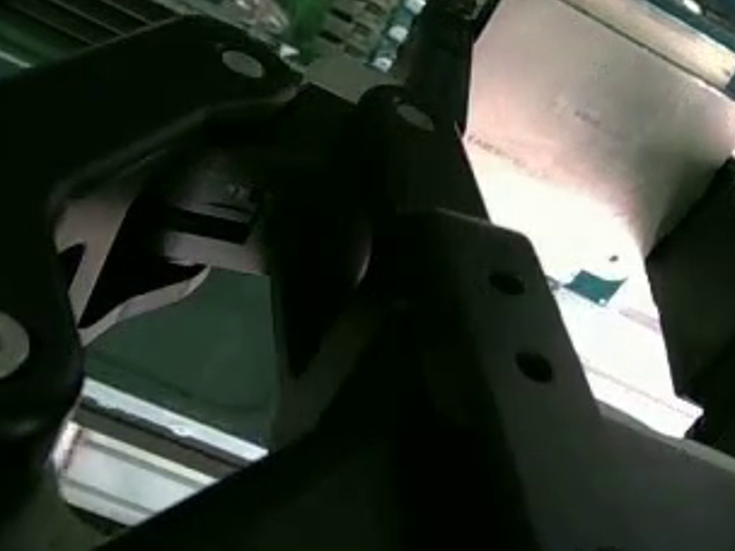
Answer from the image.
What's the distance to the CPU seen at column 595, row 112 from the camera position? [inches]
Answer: 5.4
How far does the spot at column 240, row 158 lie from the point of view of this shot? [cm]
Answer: 10.4
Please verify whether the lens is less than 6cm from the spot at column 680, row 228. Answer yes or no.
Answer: no
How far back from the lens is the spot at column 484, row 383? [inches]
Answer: 2.9
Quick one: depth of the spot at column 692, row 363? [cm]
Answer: 13.2
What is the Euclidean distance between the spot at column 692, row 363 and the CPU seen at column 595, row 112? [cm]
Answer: 3.9
